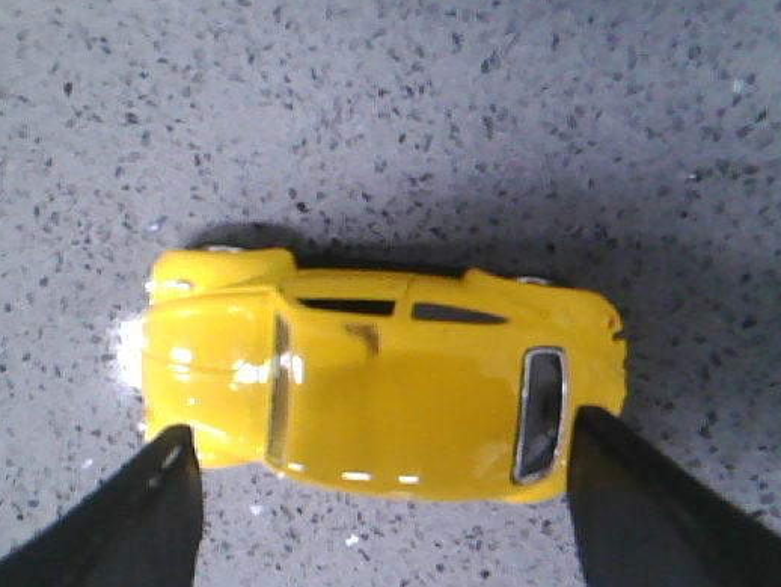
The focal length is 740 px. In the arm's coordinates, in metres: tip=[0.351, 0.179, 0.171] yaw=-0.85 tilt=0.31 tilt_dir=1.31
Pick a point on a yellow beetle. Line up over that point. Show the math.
Yellow beetle: pixel (364, 381)
Spot straight below the gripper: (415, 431)
Error right in the picture ≈ -0.009 m
Error up in the picture ≈ 0.009 m
Picture right, in the arm's axes = (cos(yaw), sin(yaw)) = (cos(-0.85), sin(-0.85)) = (0.660, -0.751)
Picture up, in the arm's axes = (-sin(yaw), cos(yaw)) = (0.751, 0.660)
Move = error right * picture right + error up * picture up = -0.009 * (0.660, -0.751) + 0.009 * (0.751, 0.660) = (0.001, 0.013) m
Target = tip + move = (0.351, 0.179) + (0.001, 0.013) = (0.352, 0.192) m
Length of the move = sqrt(0.001^2 + 0.013^2) = 0.013 m
Lined up to begin with (within 0.02 m)? 0.013 < 0.02, so yes
